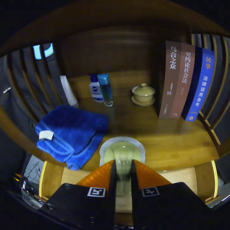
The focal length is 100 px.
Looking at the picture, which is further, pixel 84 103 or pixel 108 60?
pixel 84 103

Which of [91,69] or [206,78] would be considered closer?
[206,78]

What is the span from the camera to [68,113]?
282 millimetres

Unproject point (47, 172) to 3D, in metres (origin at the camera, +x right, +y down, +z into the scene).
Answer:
(-0.221, 0.203, 0.229)

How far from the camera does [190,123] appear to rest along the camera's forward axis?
0.268 m

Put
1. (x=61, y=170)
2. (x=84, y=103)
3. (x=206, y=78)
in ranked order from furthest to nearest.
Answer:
(x=84, y=103) > (x=61, y=170) > (x=206, y=78)

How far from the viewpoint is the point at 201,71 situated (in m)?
0.162

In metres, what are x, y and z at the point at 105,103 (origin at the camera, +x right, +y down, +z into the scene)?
(-0.036, -0.053, 0.397)

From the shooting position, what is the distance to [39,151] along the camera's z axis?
0.244 meters

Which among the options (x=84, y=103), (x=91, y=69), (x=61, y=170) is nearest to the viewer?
(x=61, y=170)

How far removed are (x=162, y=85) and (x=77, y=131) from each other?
0.256m

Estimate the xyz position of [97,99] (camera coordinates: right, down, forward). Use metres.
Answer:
(-0.073, -0.077, 0.425)

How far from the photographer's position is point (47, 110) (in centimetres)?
30.2

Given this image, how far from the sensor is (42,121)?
0.806 ft

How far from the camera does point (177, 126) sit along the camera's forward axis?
0.268 meters

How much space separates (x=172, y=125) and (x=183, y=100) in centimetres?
9.1

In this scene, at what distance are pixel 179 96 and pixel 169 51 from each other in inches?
5.58

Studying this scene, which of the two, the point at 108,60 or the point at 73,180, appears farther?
the point at 108,60

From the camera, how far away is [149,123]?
298 mm

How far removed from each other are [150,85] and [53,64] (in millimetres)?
406

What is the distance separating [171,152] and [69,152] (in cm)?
24.2

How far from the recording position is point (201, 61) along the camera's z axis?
0.148 metres

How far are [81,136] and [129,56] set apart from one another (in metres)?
0.343
